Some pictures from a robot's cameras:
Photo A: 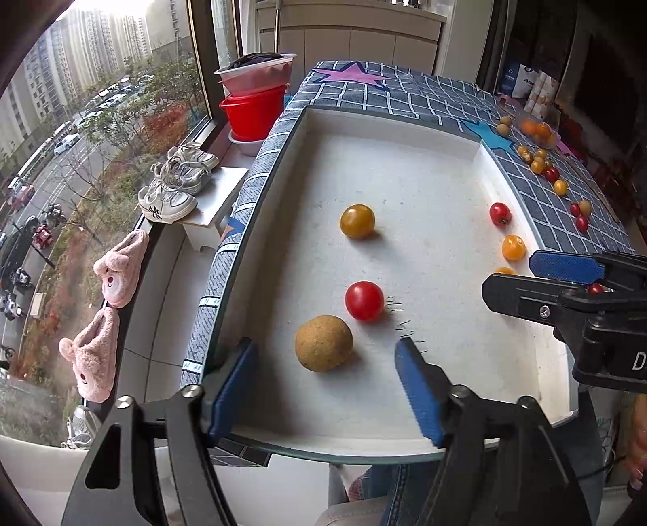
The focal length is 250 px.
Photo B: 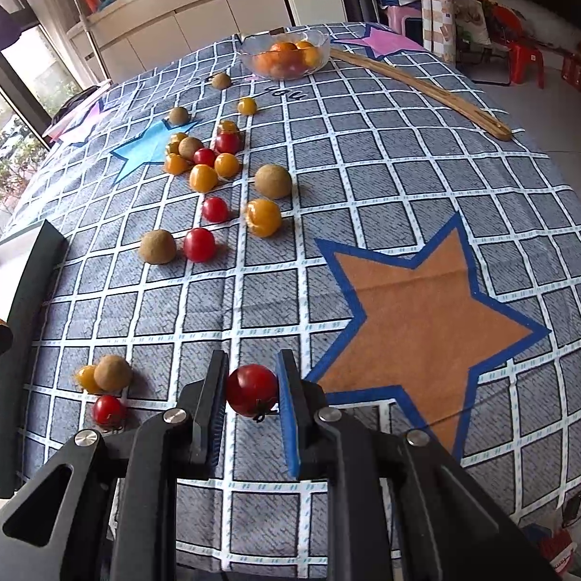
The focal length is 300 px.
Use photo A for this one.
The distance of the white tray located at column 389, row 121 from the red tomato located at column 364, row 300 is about 8.4 in.
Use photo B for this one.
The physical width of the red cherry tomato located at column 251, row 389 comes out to 0.8 in.
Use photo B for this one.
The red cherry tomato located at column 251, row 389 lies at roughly 3.9 in from the camera.
